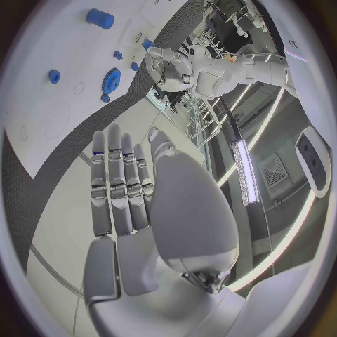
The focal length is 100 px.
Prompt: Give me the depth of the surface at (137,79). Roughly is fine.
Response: 35 cm.

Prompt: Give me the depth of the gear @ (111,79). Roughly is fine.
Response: 18 cm.

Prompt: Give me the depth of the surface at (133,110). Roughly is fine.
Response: 123 cm.

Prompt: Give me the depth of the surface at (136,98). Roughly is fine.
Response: 55 cm.

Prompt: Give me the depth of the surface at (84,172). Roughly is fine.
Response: 78 cm.

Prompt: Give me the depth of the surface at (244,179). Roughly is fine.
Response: 52 cm.

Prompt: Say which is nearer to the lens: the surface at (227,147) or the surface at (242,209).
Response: The surface at (242,209).

